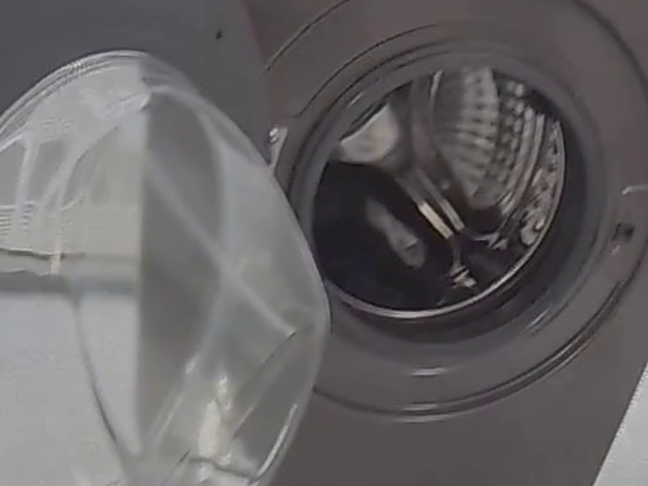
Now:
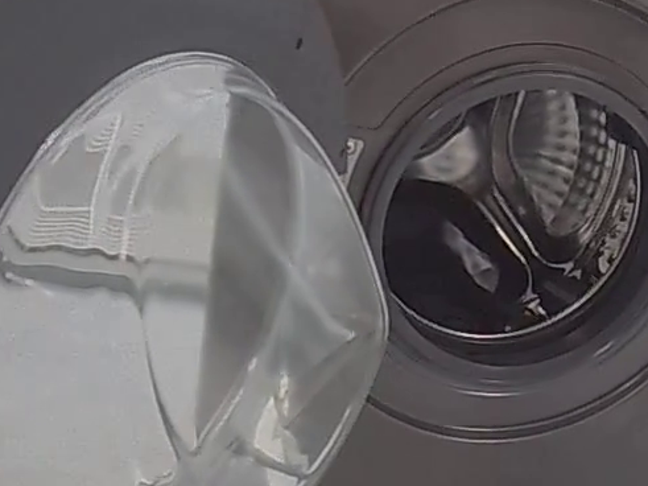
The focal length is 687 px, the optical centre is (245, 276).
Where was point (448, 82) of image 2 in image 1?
[369, 64]
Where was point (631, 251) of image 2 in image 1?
[557, 221]
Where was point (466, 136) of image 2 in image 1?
[386, 115]
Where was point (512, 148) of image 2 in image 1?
[432, 124]
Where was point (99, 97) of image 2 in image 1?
[18, 105]
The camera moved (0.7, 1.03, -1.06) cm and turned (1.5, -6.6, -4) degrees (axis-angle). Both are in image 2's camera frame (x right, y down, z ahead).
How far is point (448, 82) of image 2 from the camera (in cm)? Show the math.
Same point in image 1: (369, 64)
Lens distortion: too large to triangulate
Depth ~ 56.3 cm
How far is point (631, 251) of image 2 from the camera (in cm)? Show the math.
Same point in image 1: (557, 221)
Lens distortion: too large to triangulate
Depth ~ 65.9 cm
